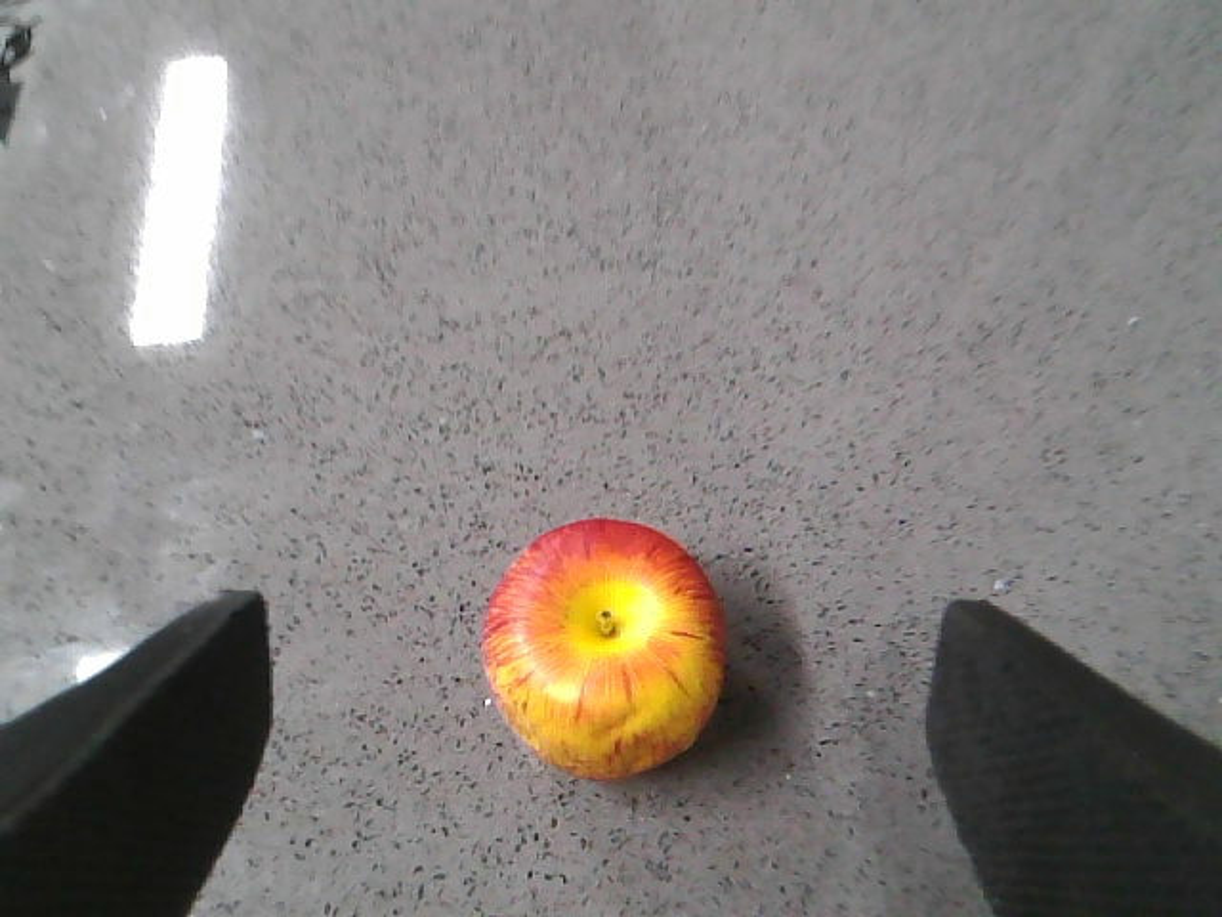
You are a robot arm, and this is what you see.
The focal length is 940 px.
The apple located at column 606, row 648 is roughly 7 centimeters across.
